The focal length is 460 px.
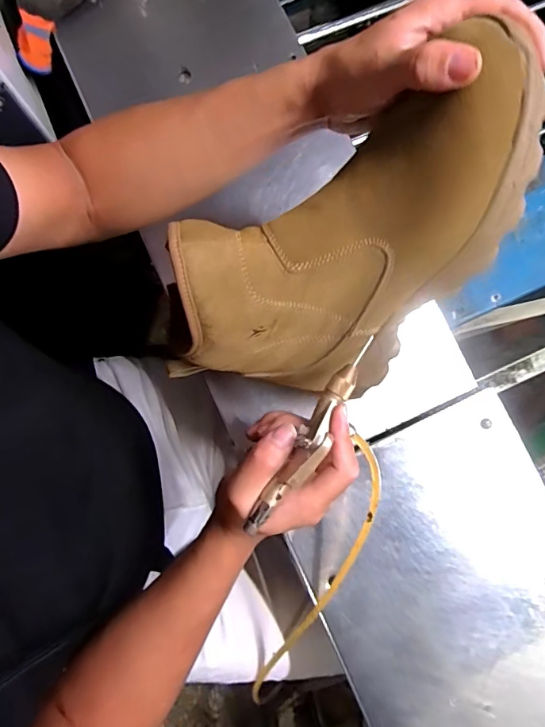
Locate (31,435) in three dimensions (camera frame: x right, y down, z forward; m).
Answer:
(-0.148, 0.044, 0.285)

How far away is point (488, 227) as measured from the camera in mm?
265

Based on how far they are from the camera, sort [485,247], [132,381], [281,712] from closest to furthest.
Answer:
1. [485,247]
2. [132,381]
3. [281,712]

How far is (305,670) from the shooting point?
1.741 ft

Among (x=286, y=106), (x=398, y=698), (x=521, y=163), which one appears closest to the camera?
(x=521, y=163)

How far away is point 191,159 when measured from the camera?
33.6 centimetres

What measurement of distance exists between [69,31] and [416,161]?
460mm

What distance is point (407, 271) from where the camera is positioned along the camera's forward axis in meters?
0.29

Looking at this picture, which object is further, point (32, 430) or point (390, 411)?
point (390, 411)

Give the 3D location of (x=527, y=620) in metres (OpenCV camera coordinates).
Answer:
(0.227, 0.228, 0.423)

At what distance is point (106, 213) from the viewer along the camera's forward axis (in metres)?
0.36

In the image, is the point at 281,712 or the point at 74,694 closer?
the point at 74,694

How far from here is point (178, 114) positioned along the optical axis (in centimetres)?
32.1

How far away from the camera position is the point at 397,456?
43.9 centimetres

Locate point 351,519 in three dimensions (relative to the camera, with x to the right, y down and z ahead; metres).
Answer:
(0.074, 0.146, 0.442)

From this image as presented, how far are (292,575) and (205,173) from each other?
0.44 meters

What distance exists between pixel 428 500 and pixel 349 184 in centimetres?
29.6

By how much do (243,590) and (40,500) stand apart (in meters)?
0.29

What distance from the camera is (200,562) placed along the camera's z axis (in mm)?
362

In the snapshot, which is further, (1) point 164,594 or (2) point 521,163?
(1) point 164,594

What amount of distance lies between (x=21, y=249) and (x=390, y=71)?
0.28 metres

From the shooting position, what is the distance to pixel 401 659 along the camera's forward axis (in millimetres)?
419

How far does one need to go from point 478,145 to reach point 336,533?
34.2 centimetres
